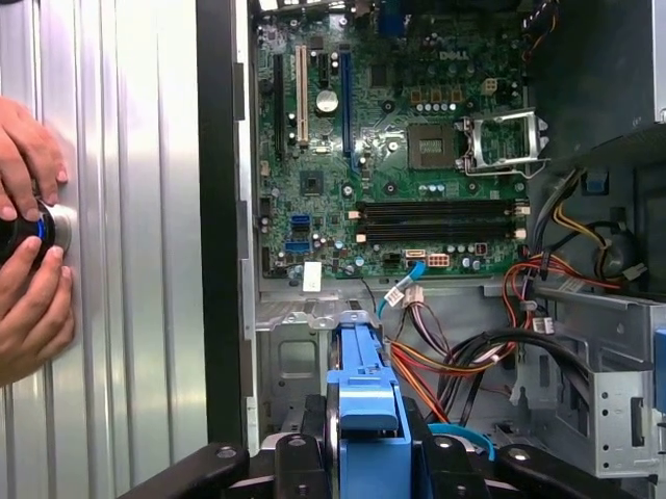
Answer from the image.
Query: Planning a pinch grasp: is the square chip at [429, 140] narrower than the 9 cm finger gap? Return a boolean.
Result: True
Query: What's the range from the camera to the square chip at [429, 140]? No need to be exact.
Result: 38 cm.
